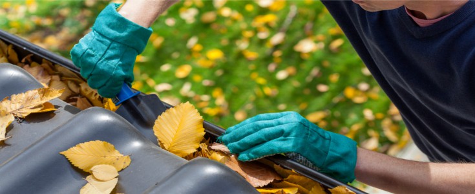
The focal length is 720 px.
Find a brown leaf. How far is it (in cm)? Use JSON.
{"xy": [253, 171], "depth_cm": 113.8}
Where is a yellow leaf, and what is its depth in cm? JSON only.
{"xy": [95, 156], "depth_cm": 105.3}
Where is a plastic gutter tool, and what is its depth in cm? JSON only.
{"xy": [139, 110], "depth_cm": 122.6}
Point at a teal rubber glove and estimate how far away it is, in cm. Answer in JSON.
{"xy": [293, 143], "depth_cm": 114.3}
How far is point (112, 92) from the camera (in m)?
1.26
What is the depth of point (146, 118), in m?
1.21
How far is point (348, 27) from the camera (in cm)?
154.2
